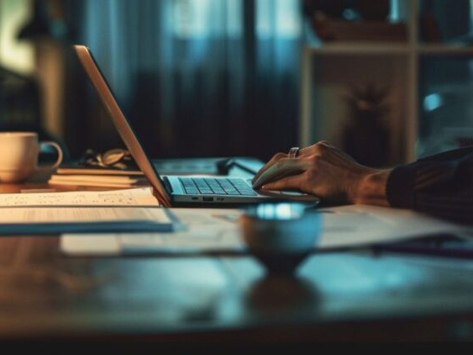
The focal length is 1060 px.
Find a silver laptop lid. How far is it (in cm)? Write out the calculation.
Position in the image: (122, 123)
Edges: (77, 45), (168, 205)
Apparent span = √((168 - 77)² + (205 - 45)²) = 184 px
Real span ≈ 24.0 cm
Depth = focal length × real span / apparent span = 1060 × 24.0 / 184 = 138.3 cm
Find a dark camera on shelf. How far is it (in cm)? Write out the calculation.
Position in the image: (349, 0)
Edges: (301, 0), (390, 0)
Apparent span = 390 - 301 = 89 px
Real span ≈ 25.6 cm
Depth = focal length × real span / apparent span = 1060 × 25.6 / 89 = 304.9 cm
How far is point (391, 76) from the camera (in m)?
3.110
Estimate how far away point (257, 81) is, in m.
3.619
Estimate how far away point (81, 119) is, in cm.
361.8
